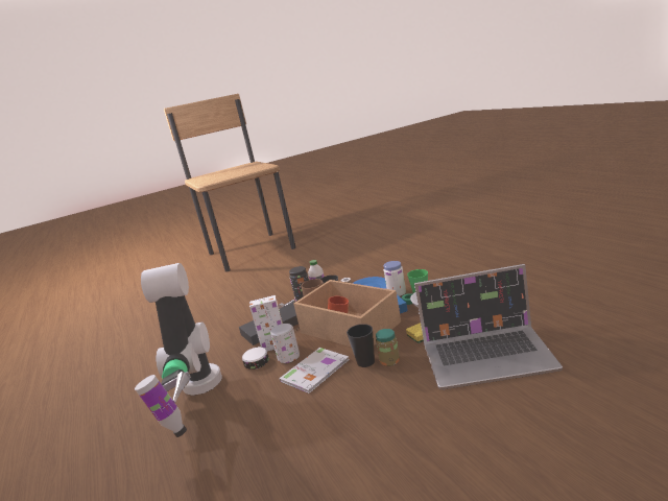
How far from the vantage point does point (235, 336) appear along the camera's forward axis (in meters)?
1.778

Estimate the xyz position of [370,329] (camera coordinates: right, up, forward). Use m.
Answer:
(0.109, -0.239, 1.437)

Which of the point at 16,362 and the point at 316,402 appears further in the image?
the point at 16,362

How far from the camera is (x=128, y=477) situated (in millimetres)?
1183

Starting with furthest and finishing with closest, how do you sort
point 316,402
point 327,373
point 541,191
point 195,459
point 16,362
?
point 541,191, point 16,362, point 327,373, point 316,402, point 195,459

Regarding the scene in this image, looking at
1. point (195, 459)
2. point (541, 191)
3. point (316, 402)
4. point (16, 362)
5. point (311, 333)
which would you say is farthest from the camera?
point (541, 191)

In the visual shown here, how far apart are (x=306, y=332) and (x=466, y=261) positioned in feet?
2.542

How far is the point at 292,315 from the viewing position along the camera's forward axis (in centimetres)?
176.6

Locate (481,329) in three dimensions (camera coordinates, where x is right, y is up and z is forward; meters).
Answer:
(0.450, -0.240, 1.445)

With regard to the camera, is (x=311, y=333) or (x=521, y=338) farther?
(x=311, y=333)

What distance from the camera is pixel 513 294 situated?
1417mm

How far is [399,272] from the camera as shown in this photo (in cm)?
178.9

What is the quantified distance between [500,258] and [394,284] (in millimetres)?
506

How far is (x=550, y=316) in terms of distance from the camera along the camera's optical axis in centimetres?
149.3

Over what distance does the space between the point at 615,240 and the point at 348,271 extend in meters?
1.108

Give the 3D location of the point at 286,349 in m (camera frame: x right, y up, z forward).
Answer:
(-0.151, -0.314, 1.512)

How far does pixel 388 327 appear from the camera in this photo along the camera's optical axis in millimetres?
1590

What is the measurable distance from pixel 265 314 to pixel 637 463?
3.519ft

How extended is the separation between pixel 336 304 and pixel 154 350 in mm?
724

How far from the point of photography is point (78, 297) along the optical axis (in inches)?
100.00

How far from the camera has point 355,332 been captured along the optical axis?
4.775ft

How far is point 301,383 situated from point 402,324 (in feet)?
1.402
